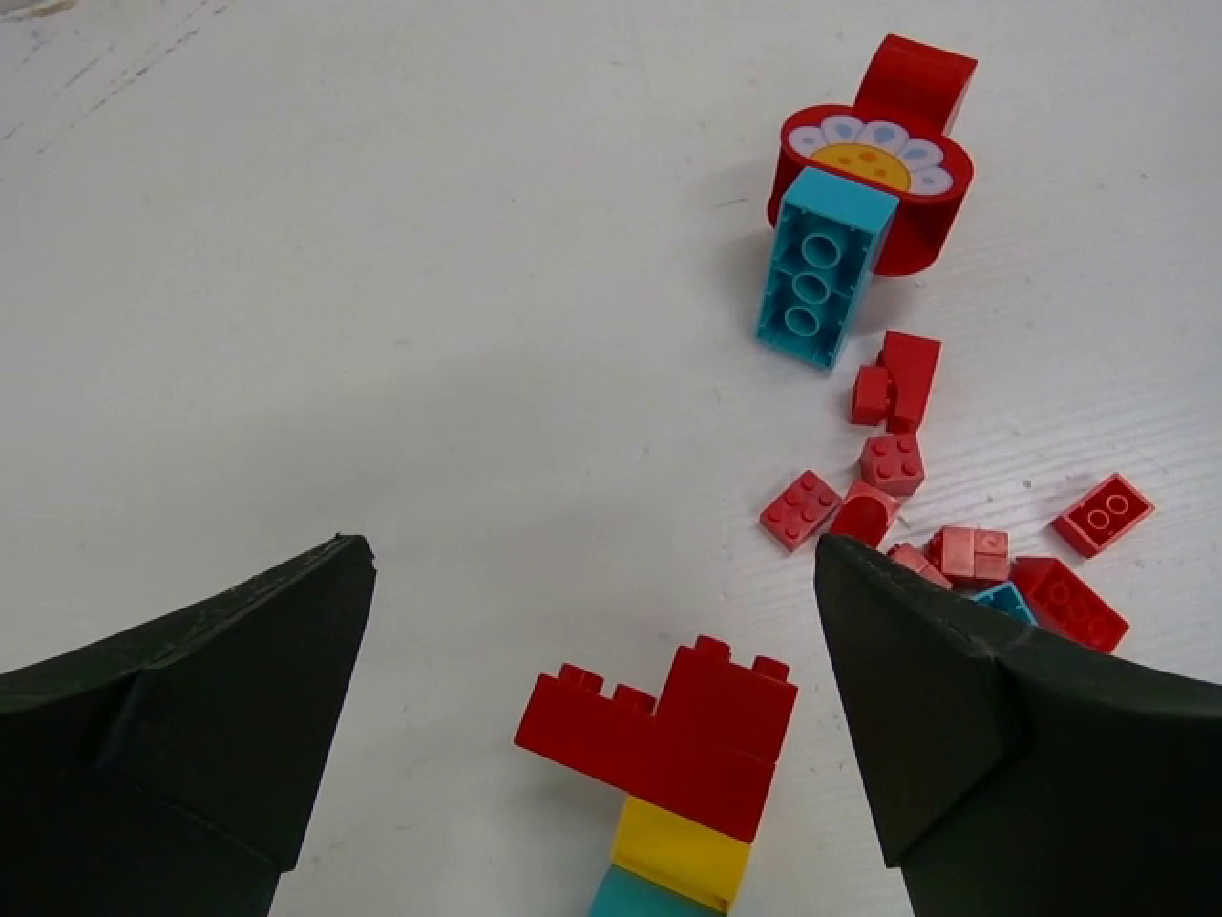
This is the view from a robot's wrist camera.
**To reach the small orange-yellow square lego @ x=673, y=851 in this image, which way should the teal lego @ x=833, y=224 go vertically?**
down

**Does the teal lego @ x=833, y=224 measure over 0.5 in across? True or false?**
True.

